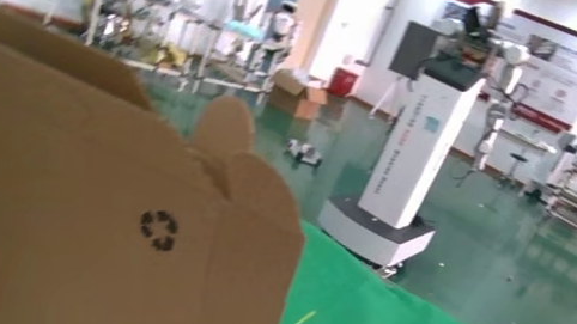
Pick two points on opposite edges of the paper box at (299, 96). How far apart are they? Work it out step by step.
True size: about 56.6 cm
Endpoints: (273, 84), (320, 107)
Size in the image = sqrt((320 - 273)^2 + (107 - 84)^2) = 52 px
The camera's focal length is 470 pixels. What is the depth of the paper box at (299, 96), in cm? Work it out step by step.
Distance = focal length * true size / size in the image = 470 * 56.6 / 52 = 511.6 cm
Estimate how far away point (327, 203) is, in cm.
249.2
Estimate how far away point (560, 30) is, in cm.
597.2
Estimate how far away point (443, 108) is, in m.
2.35
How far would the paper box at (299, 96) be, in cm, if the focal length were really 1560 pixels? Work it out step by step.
Distance = focal length * true size / size in the image = 1560 * 56.6 / 52 = 1698.0 cm
